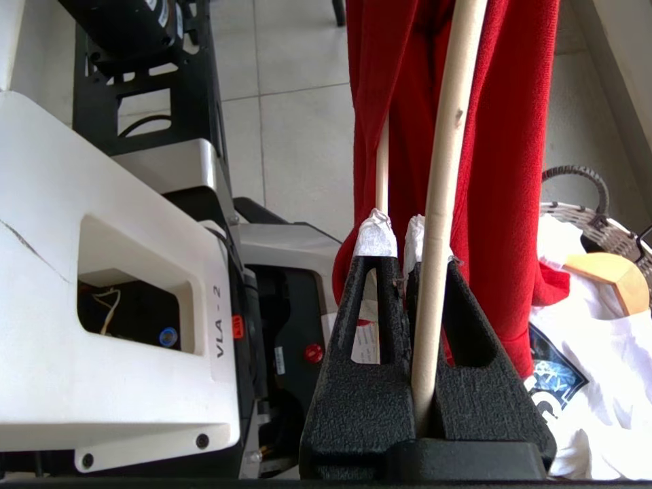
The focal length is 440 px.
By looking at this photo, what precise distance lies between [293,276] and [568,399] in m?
0.44

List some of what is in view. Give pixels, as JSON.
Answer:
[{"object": "wooden hanger", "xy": [607, 272]}]

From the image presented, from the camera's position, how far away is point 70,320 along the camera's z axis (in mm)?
209

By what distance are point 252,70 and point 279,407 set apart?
0.89 m

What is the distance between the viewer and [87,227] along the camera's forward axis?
24.7cm

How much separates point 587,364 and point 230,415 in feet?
1.41

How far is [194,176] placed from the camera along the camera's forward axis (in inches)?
16.78

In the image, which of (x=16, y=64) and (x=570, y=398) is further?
(x=16, y=64)

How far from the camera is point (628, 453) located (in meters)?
0.46

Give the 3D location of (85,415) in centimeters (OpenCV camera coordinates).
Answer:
(-10.9, 7.8, 20.5)

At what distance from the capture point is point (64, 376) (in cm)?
19.8

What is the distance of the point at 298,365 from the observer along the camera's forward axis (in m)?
0.68

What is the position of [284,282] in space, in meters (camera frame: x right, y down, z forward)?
(-0.067, 0.063, 0.732)

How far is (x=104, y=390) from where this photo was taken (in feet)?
0.72

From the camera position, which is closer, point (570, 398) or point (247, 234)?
point (570, 398)

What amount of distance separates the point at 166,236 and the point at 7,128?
131mm

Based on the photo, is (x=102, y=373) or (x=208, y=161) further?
(x=208, y=161)

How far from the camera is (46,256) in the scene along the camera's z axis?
20.2 centimetres
